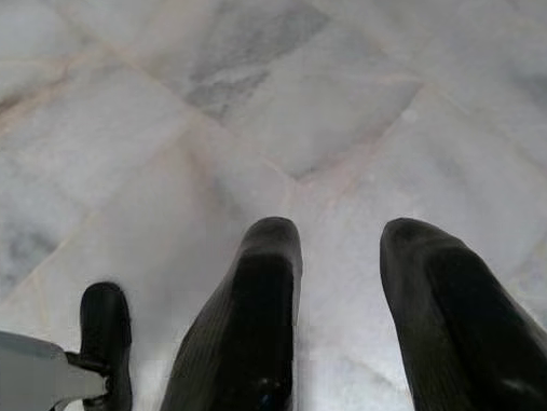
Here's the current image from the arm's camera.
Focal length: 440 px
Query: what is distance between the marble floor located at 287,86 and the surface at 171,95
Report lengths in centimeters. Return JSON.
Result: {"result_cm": 19}
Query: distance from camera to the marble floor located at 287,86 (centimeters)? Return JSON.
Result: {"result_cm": 69}
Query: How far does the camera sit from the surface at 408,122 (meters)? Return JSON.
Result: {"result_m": 0.66}
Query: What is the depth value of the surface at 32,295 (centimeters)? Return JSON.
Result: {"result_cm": 67}
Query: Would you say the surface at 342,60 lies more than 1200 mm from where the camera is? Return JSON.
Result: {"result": false}
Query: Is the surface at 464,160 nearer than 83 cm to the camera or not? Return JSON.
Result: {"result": true}
